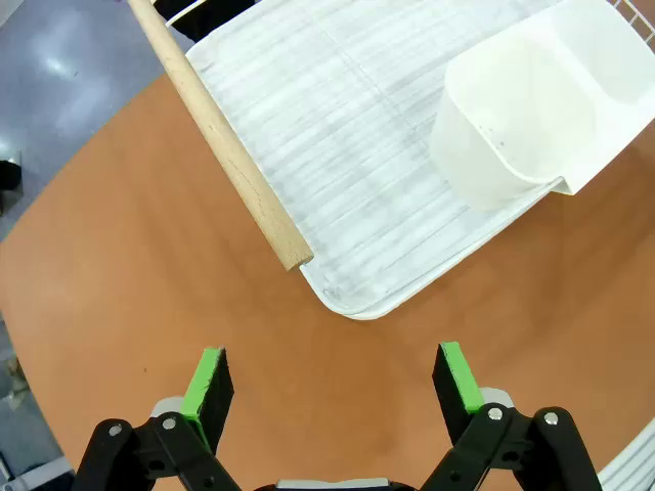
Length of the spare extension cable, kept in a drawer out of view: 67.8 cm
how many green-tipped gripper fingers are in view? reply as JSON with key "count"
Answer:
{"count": 2}
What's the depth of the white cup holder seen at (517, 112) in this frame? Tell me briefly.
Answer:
About 14.0 centimeters.
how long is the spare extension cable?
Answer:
67.8 cm
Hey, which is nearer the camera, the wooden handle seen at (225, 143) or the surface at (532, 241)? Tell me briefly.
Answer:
It looks like the wooden handle seen at (225, 143) is nearer.
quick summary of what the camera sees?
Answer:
A black gripper is open over a table, facing a white ridged tray with a white plastic container and a wooden rod by it.
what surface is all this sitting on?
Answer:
an orange-brown tabletop
